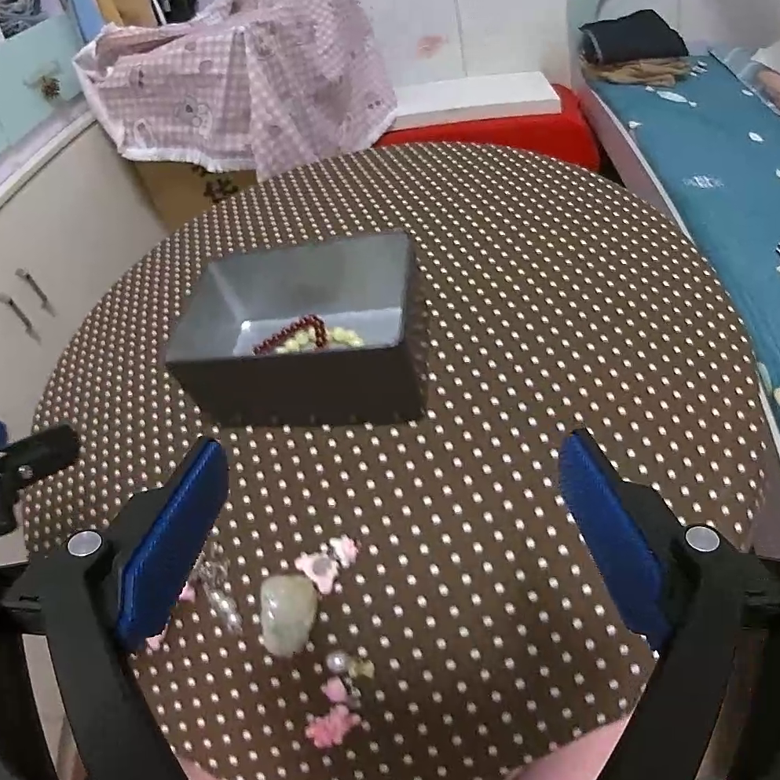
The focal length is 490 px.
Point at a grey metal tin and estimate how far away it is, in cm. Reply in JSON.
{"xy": [311, 382], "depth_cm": 25.2}
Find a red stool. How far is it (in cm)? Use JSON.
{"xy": [492, 130], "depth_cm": 132.6}
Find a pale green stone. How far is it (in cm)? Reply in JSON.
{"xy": [289, 613], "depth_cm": 19.9}
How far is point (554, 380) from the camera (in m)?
0.27
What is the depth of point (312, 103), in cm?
107.1
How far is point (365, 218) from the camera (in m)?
0.43
